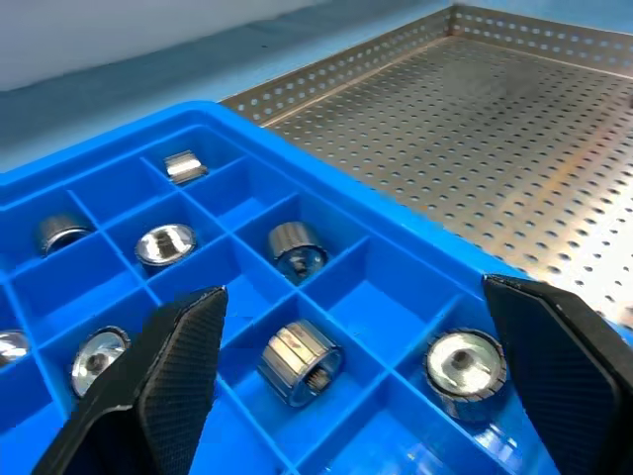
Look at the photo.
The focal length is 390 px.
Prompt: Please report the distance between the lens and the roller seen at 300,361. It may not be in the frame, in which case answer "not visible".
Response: 16.7 cm.

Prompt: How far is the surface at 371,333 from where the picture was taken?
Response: 20.7 cm.

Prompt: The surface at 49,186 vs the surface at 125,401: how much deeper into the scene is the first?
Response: 17.4 cm.

